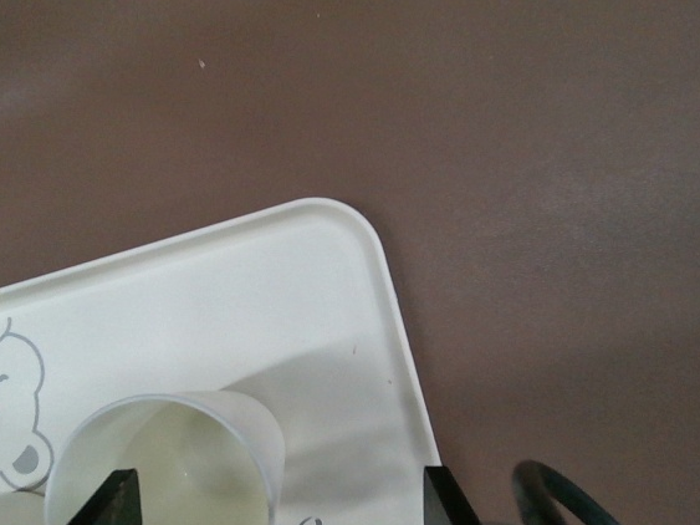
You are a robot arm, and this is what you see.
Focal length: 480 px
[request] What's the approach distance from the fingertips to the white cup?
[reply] Around 6.9 centimeters forward.
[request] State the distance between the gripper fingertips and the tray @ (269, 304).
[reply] 9.4 centimeters away.
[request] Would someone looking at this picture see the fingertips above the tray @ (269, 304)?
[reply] No.
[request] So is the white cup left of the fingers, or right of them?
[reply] Left, that's it.
